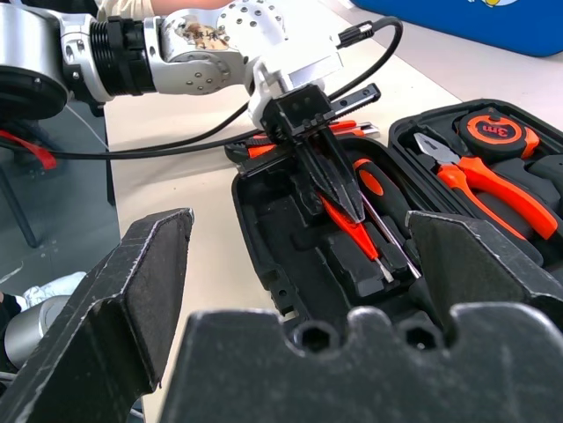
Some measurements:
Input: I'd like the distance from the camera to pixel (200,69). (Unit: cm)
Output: 27.4 cm
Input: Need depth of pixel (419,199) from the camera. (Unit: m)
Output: 0.267 m
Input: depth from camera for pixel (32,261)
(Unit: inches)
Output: 44.2 in
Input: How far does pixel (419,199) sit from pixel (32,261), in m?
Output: 1.261 m
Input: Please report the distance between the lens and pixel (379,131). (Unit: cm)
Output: 36.4 cm
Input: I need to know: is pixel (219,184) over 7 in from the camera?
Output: Yes
